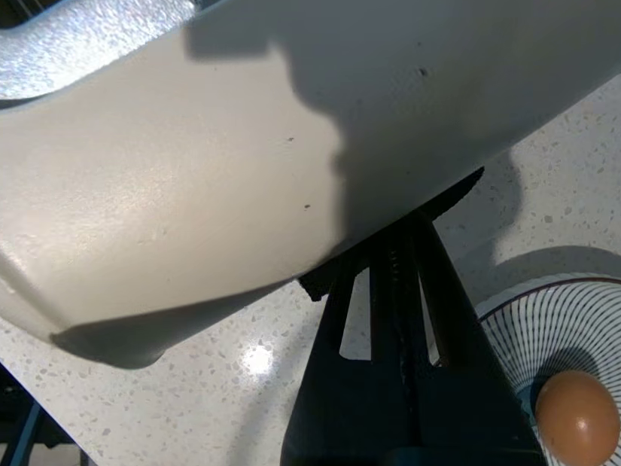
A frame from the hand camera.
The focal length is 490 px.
1. Ranking the spot at (614,274) and the spot at (284,129) by distance from the camera, which comes out farther? Answer in a sentence.
As for the spot at (614,274) and the spot at (284,129), the farther away is the spot at (614,274).
2. Quick one: depth of the spot at (23,446)? Answer in a sentence.
Along the camera's viewing axis, the spot at (23,446) is 78.5 cm out.
3. Depth reading at the spot at (589,155)? Answer in a sentence.
The spot at (589,155) is at a depth of 25.1 cm.
4. Depth check: which is nearer the camera, the spot at (546,190) or the spot at (1,289)? Answer in a sentence.
Between the spot at (546,190) and the spot at (1,289), the one closer to the camera is the spot at (1,289).
5. the camera and the spot at (263,263) less than 4.3 cm apart? (yes/no)
no
6. What distance separates the spot at (284,129) from the spot at (23,446)? Answer in a sentence.
The estimated distance from the spot at (23,446) to the spot at (284,129) is 91.0 cm.
